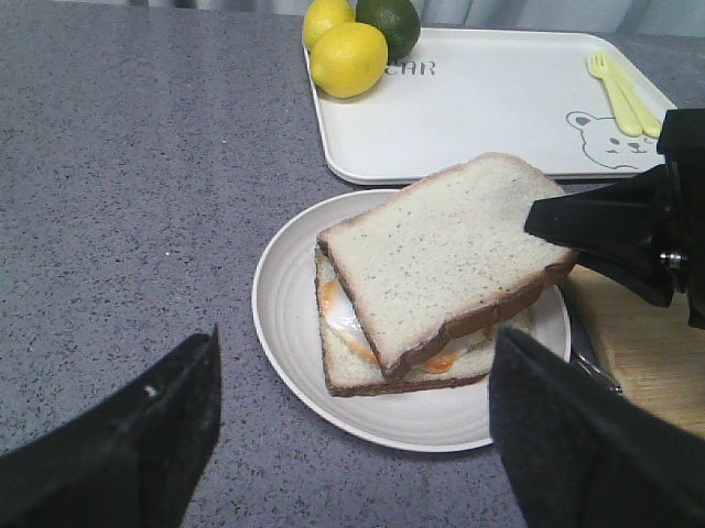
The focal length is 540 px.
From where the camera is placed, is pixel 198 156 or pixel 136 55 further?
pixel 136 55

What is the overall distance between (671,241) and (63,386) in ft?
1.052

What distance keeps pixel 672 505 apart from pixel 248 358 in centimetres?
28.5

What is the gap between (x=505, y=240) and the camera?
301 mm

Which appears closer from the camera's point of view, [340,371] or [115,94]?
[340,371]

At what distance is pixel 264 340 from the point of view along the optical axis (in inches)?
12.14

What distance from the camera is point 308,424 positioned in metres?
0.302

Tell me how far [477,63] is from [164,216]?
1.300ft

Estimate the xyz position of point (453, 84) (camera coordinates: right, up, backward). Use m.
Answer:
(0.106, 0.166, -0.577)

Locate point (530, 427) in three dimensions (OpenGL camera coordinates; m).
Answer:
(0.030, -0.032, -0.092)

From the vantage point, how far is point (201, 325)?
33.8 centimetres

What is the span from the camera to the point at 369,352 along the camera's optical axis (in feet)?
1.020

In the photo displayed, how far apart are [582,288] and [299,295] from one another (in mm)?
194

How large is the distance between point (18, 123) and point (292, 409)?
1.132 ft

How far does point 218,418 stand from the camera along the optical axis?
0.104m

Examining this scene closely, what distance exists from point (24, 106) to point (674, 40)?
0.767 meters

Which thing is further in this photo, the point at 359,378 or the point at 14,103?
the point at 14,103

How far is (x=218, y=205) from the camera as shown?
1.356 feet

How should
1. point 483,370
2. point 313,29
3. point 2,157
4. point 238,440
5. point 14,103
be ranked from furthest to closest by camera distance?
point 313,29 > point 14,103 > point 2,157 > point 483,370 > point 238,440

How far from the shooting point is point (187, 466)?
0.296ft

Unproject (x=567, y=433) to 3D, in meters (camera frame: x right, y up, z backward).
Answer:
(0.032, -0.029, -0.082)

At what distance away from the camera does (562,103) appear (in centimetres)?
57.0

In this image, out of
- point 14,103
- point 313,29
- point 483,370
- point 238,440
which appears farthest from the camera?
point 313,29
